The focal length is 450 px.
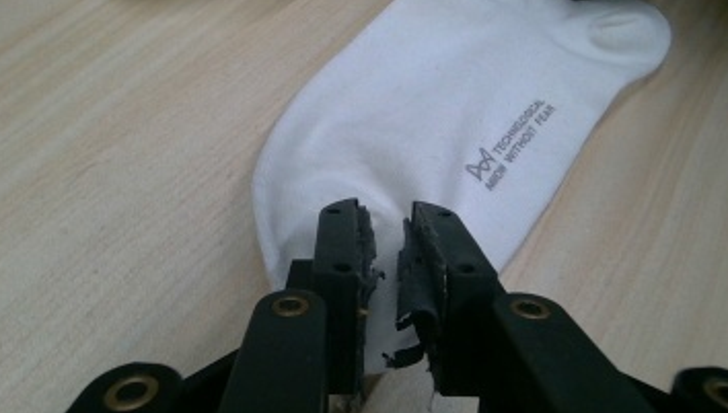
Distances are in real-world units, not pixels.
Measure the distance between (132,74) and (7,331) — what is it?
7.4cm

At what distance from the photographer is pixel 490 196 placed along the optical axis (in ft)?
0.385

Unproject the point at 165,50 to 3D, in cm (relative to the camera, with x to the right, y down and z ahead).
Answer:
(-6.0, -4.7, 13.2)

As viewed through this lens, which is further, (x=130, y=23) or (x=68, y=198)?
(x=130, y=23)

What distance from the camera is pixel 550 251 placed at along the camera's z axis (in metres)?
0.129

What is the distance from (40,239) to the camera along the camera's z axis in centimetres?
10.1

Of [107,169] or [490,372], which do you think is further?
[107,169]

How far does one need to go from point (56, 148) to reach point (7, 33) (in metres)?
0.043

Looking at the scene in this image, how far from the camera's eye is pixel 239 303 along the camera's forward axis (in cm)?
10.4

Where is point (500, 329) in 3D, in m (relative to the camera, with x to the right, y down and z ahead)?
(0.020, 0.018, 0.066)

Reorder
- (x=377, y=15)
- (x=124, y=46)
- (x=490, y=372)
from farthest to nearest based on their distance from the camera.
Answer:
(x=377, y=15) → (x=124, y=46) → (x=490, y=372)

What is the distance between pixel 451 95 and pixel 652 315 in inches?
3.34

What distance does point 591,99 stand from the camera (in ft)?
0.517

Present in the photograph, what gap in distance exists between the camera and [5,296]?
94mm

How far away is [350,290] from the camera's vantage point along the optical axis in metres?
0.071

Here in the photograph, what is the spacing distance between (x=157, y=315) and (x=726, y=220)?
17.5 cm

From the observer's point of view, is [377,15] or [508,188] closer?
[508,188]

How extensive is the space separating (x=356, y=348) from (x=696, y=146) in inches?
6.18

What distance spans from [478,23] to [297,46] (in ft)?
0.208

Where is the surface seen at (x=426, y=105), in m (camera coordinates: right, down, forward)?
(0.017, -0.028, 0.127)

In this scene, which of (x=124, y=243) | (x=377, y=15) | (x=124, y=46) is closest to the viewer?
(x=124, y=243)

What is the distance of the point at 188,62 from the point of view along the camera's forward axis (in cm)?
13.2

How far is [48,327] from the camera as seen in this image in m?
0.093
